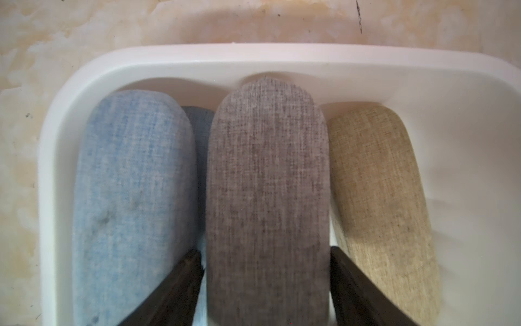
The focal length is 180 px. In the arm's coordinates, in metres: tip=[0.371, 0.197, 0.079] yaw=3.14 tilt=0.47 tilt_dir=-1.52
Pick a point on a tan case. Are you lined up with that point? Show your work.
Tan case: pixel (381, 197)
Where the gripper would land: (262, 265)
Error right in the picture ≈ 0.078 m
Error up in the picture ≈ 0.029 m
Picture right, in the arm's axes = (cos(yaw), sin(yaw)) = (cos(3.14), sin(3.14)) = (-1.000, 0.002)
Picture up, in the arm's axes = (-sin(yaw), cos(yaw)) = (-0.002, -1.000)
Move = error right * picture right + error up * picture up = 0.078 * (-1.000, 0.002) + 0.029 * (-0.002, -1.000) = (-0.078, -0.029) m
Goal = tip + move = (0.371, 0.197) + (-0.078, -0.029) = (0.293, 0.168) m
Length of the move = sqrt((-0.078)^2 + (-0.029)^2) = 0.083 m
Lined up (within 0.02 m)? 0.083 >= 0.02, so no
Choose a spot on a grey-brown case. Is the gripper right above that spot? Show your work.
Grey-brown case: pixel (268, 197)
Where the gripper would land: (262, 265)
Error right in the picture ≈ 0.003 m
Error up in the picture ≈ 0.036 m
Picture right, in the arm's axes = (cos(yaw), sin(yaw)) = (cos(3.14), sin(3.14)) = (-1.000, 0.002)
Picture up, in the arm's axes = (-sin(yaw), cos(yaw)) = (-0.002, -1.000)
Move = error right * picture right + error up * picture up = 0.003 * (-1.000, 0.002) + 0.036 * (-0.002, -1.000) = (-0.003, -0.036) m
Goal = tip + move = (0.371, 0.197) + (-0.003, -0.036) = (0.368, 0.161) m
Length of the move = sqrt((-0.003)^2 + (-0.036)^2) = 0.036 m
Lined up (within 0.02 m)? 0.036 >= 0.02, so no
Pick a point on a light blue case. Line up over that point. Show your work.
Light blue case: pixel (132, 197)
Where the gripper would land: (262, 265)
Error right in the picture ≈ -0.058 m
Error up in the picture ≈ 0.036 m
Picture right, in the arm's axes = (cos(yaw), sin(yaw)) = (cos(3.14), sin(3.14)) = (-1.000, 0.002)
Picture up, in the arm's axes = (-sin(yaw), cos(yaw)) = (-0.002, -1.000)
Move = error right * picture right + error up * picture up = -0.058 * (-1.000, 0.002) + 0.036 * (-0.002, -1.000) = (0.058, -0.036) m
Goal = tip + move = (0.371, 0.197) + (0.058, -0.036) = (0.429, 0.161) m
Length of the move = sqrt(0.058^2 + (-0.036)^2) = 0.068 m
Lined up to begin with (within 0.02 m)? 0.068 >= 0.02, so no
